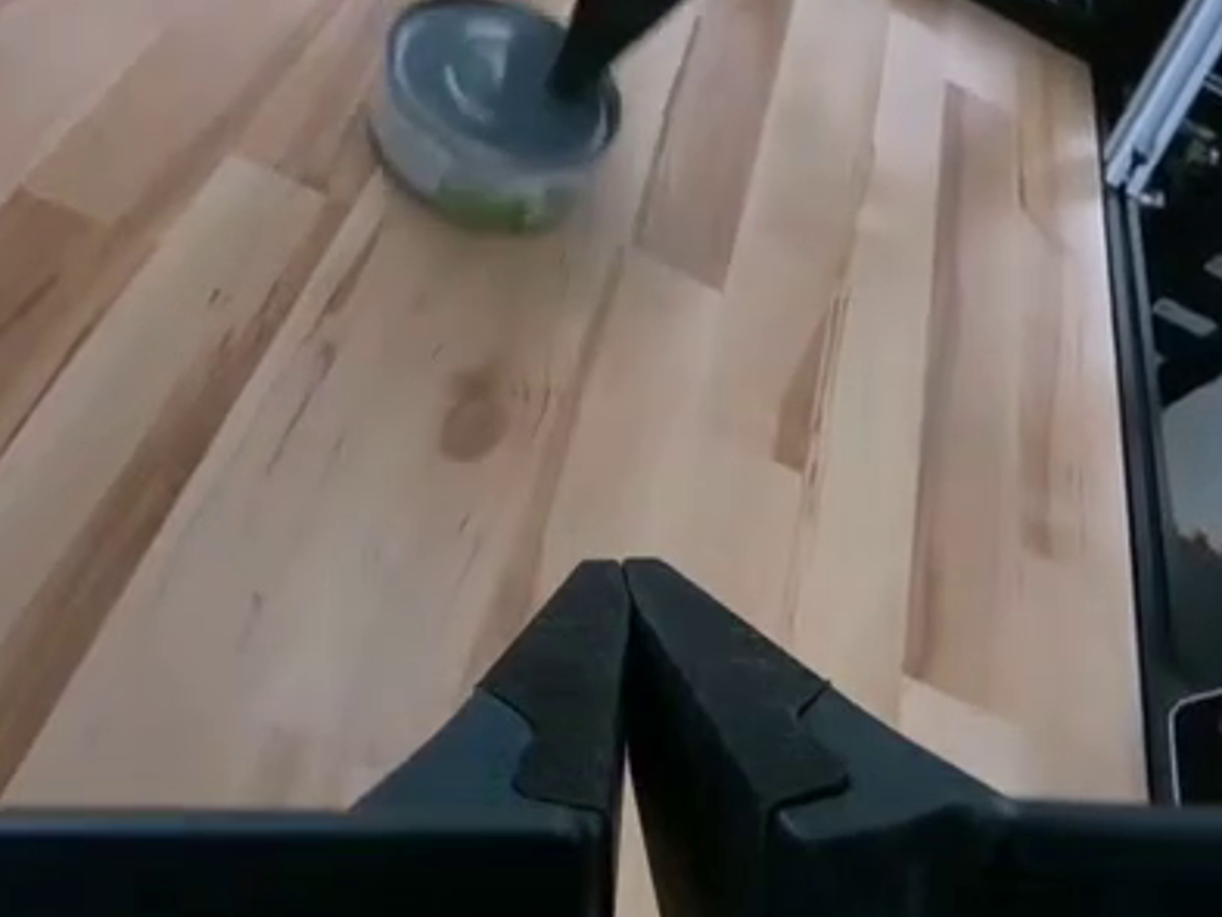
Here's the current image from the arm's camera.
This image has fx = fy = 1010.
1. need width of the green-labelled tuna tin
79 mm
